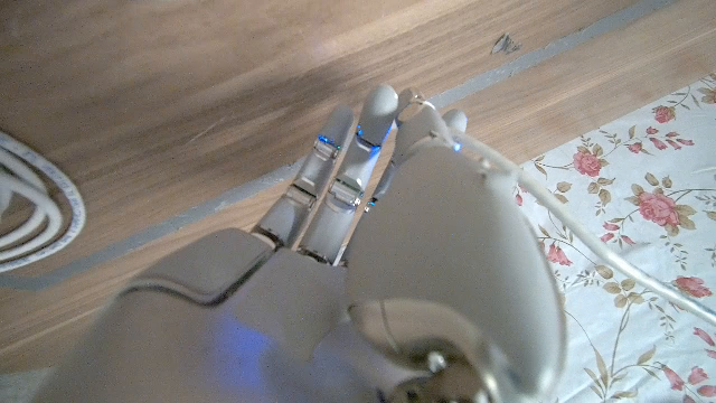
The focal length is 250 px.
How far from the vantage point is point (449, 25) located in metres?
0.161

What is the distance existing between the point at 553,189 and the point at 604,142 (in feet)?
0.457

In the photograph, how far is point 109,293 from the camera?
0.263m

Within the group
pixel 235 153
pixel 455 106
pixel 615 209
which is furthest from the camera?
pixel 615 209

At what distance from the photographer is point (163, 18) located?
103 millimetres

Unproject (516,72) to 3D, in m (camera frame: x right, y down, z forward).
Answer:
(0.143, -0.118, 0.231)

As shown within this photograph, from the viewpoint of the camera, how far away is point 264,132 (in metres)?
0.172

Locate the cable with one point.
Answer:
[535,190]

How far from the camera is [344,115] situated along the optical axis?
138 mm

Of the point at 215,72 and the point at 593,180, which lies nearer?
the point at 215,72

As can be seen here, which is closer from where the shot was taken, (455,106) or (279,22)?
(279,22)

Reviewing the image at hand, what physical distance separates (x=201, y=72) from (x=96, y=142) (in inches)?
2.71

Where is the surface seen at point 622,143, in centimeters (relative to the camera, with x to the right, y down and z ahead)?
(48.8, -11.5, 46.7)

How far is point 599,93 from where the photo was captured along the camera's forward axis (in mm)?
350

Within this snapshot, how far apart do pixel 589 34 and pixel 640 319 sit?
0.395 meters

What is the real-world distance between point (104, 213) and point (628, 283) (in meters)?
0.644

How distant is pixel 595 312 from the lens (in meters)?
0.386

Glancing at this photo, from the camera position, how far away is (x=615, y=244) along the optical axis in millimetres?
412
